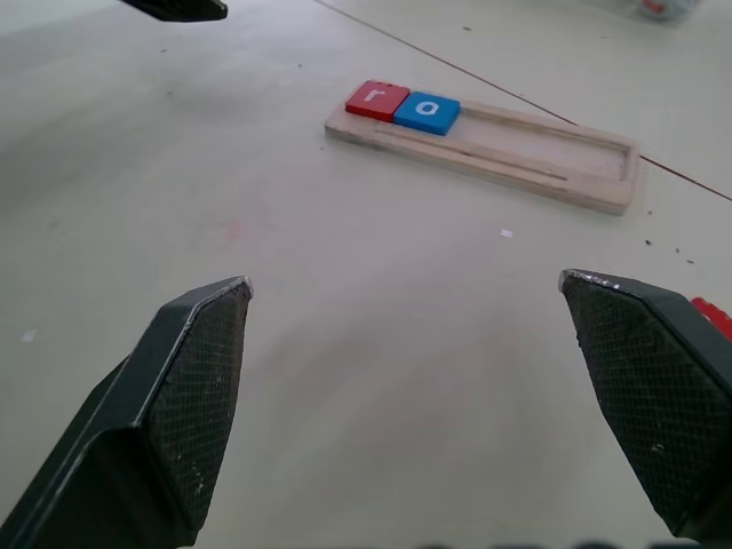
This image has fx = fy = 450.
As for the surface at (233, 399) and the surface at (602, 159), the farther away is the surface at (602, 159).
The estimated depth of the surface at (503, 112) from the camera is 263 millimetres.
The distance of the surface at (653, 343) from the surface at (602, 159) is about 198 millimetres.
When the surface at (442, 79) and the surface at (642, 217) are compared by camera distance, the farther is the surface at (442, 79).
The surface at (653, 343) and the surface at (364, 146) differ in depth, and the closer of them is the surface at (653, 343).
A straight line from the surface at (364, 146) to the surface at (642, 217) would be 144 millimetres long.
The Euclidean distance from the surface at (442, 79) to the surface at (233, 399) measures 268 millimetres.
